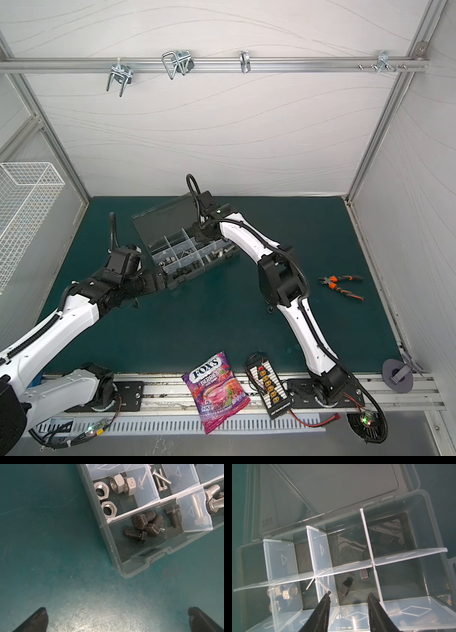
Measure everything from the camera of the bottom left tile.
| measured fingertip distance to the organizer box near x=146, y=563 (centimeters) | 9 |
